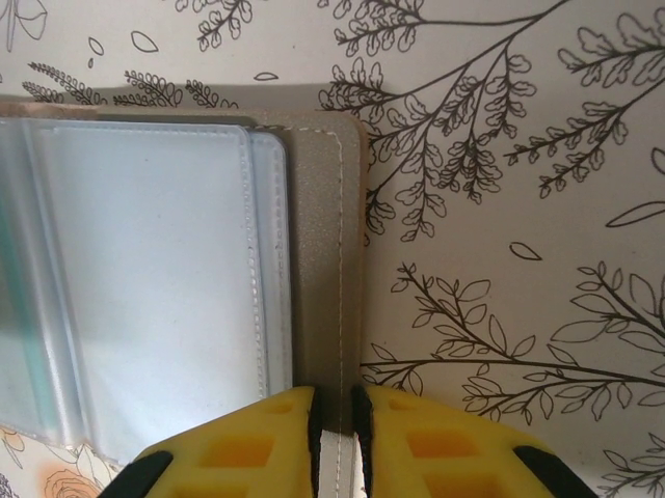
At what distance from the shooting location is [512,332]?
0.253ft

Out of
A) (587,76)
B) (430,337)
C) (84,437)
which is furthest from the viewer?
(84,437)

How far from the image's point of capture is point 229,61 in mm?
80

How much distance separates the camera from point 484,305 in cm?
7.7

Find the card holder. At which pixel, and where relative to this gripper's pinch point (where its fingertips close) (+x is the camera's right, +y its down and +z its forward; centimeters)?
[156, 270], offset (-4.3, -3.1, 0.0)

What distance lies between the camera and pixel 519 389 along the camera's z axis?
8.0cm

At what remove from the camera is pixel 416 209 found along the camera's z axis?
76 millimetres

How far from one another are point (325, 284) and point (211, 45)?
0.174ft

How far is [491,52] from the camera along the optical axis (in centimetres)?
6.5

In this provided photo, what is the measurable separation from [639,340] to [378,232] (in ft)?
0.163

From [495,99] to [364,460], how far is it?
0.268 feet

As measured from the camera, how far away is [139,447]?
0.384 ft

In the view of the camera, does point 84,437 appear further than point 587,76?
Yes

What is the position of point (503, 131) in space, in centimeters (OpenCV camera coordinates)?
(2.8, -2.0, 6.8)

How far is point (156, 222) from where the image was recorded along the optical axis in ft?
0.293

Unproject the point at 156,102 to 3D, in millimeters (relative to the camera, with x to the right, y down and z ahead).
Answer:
(-39, -32, 88)

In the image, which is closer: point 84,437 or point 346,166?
point 346,166

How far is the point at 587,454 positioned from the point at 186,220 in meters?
0.094
